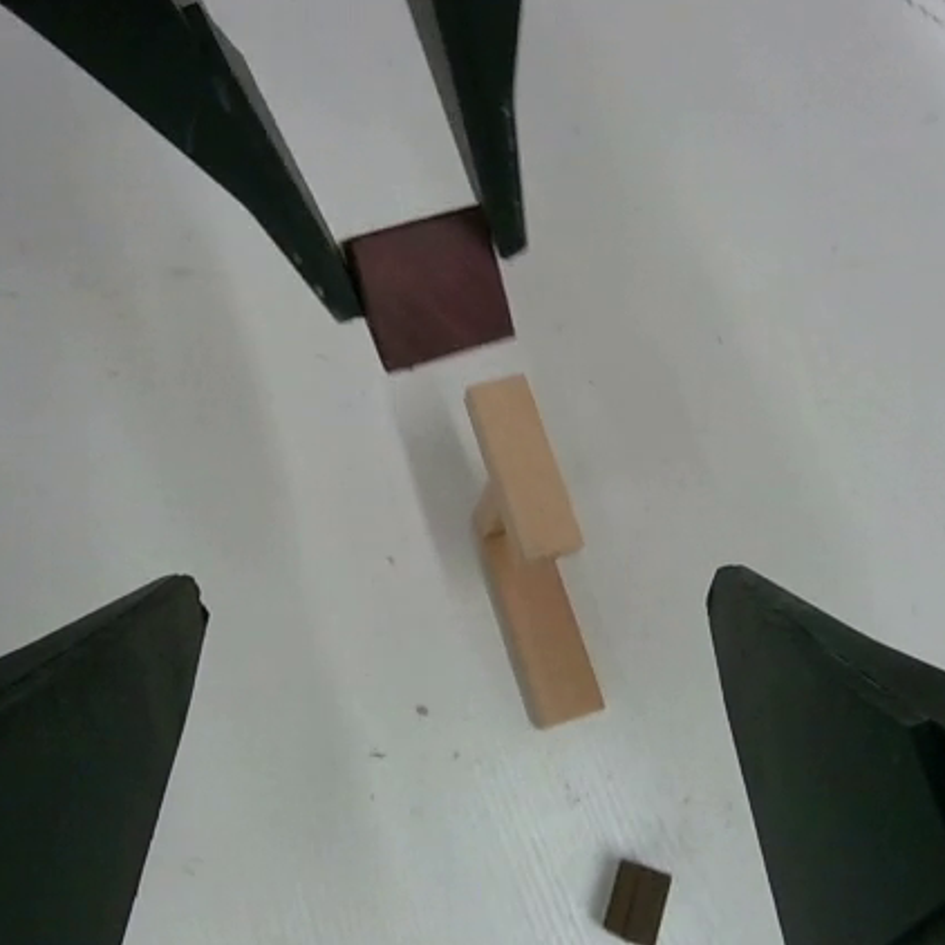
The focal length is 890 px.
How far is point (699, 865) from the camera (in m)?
0.390
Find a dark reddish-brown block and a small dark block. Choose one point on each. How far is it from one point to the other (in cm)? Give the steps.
Dark reddish-brown block: pixel (428, 274), depth ≈ 18.5 cm
Small dark block: pixel (639, 894), depth ≈ 35.8 cm
Offset across the image ≈ 22.5 cm
Depth offset = 35.8 − 18.5 = 17.3 cm
Total distance = √(offset across the image² + depth offset²) = √(22.5² + 17.3²) = 28.4 cm
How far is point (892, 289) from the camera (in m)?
0.507
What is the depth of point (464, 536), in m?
0.425
